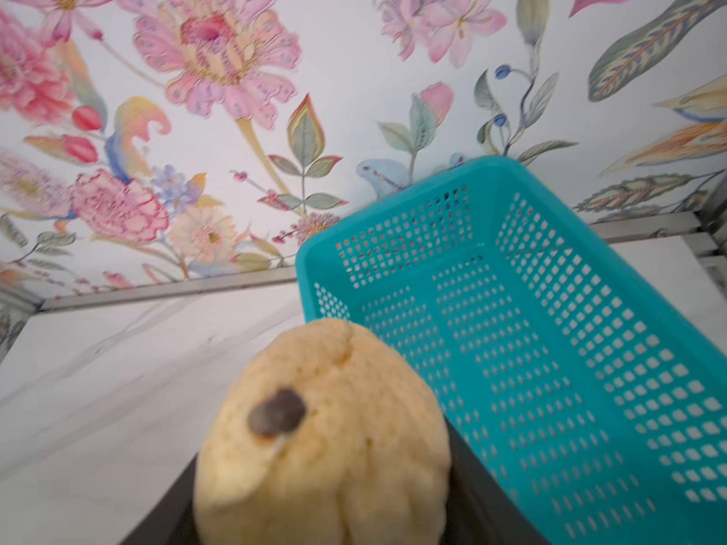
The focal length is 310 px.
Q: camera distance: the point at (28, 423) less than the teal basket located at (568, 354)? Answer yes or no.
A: no
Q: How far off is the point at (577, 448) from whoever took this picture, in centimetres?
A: approx. 29 cm
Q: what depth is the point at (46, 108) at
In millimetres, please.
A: approx. 289 mm
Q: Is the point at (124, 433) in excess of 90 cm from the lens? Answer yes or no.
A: no
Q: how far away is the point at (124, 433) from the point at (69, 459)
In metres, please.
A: approx. 0.09 m
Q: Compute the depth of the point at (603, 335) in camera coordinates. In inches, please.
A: approx. 11 in
